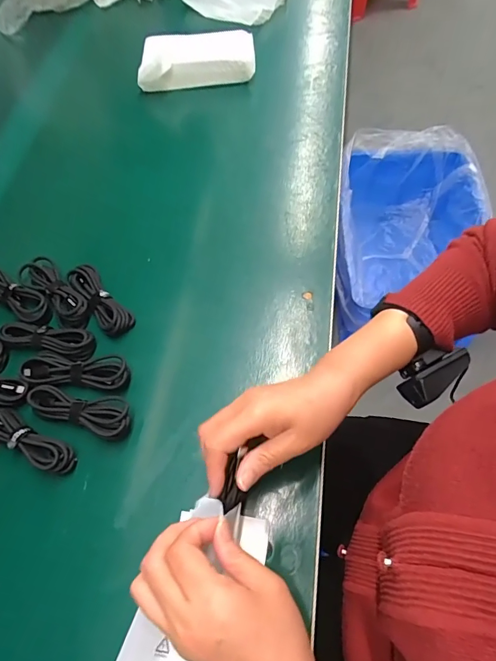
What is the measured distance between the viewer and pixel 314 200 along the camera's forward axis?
0.555 m

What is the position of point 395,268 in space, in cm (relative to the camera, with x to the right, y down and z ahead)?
(52.4, -21.4, 148.0)

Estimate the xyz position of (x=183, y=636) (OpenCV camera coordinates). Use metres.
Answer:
(-0.038, 0.180, 0.229)

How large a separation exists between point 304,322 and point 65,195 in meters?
0.386

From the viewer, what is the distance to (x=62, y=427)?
0.407 m

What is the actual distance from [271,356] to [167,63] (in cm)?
50.2

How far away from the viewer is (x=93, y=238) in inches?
23.88

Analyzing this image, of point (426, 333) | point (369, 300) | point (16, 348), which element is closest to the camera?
point (426, 333)

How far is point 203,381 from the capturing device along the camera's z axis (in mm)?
432

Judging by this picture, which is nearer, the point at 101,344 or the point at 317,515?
the point at 317,515

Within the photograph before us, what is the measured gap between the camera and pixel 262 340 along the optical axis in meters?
0.451

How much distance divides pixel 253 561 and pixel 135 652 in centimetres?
13.1

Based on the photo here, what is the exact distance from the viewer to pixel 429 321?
1.150 ft

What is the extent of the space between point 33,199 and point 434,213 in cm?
139.7

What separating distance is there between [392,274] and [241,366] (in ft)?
3.878

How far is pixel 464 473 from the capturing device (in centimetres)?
22.2

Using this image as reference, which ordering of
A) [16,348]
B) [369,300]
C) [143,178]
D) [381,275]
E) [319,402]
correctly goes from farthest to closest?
1. [381,275]
2. [369,300]
3. [143,178]
4. [16,348]
5. [319,402]

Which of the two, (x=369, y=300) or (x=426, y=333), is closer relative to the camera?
(x=426, y=333)

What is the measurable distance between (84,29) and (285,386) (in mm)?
900

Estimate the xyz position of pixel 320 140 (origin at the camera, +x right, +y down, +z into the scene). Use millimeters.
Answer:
(105, -275, 624)

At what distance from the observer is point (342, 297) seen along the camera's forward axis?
1236mm

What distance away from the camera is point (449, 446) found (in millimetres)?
237

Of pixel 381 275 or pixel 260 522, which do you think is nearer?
pixel 260 522
